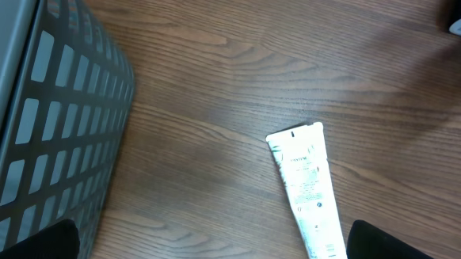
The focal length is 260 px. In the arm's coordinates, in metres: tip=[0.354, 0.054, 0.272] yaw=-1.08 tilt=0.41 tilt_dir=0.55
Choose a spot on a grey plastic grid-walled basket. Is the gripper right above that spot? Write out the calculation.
Grey plastic grid-walled basket: at (59, 131)
Going straight down, the gripper lands at: (213, 158)
Error right in the picture ≈ -0.106 m
Error up in the picture ≈ 0.037 m
Picture right, in the arm's axes = (cos(yaw), sin(yaw)) = (cos(-1.08), sin(-1.08)) = (0.471, -0.882)
Picture up, in the arm's axes = (-sin(yaw), cos(yaw)) = (0.882, 0.471)
Move = error right × picture right + error up × picture up = -0.106 × (0.471, -0.882) + 0.037 × (0.882, 0.471) = (-0.017, 0.111) m
Target = tip + move = (0.354, 0.054) + (-0.017, 0.111) = (0.337, 0.165) m
Distance to move = √((-0.017)² + 0.111²) = 0.112 m
Lined up (within 0.02 m)? 0.112 ≥ 0.02, so no
